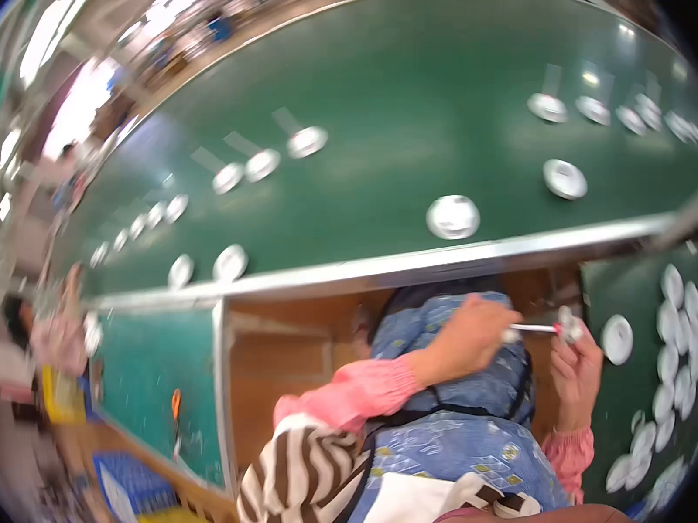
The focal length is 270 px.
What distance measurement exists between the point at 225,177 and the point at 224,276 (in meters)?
0.26

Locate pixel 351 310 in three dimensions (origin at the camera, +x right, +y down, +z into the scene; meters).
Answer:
(0.010, 0.198, 1.080)

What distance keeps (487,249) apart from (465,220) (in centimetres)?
5.8

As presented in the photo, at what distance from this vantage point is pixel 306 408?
0.33 meters

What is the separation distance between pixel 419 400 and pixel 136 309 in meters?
0.81

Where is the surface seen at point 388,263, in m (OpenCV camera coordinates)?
(0.058, 0.003, 0.393)

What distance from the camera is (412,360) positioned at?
12.74 inches

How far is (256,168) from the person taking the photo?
0.57 meters

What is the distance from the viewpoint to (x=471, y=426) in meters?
0.24

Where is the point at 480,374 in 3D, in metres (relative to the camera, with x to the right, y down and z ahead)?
(0.217, 0.182, 0.370)

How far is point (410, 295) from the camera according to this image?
69.3cm

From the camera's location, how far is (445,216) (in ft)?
1.29

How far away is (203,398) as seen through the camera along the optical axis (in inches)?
19.31

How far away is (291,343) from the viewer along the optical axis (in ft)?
3.40

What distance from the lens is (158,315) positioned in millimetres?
589
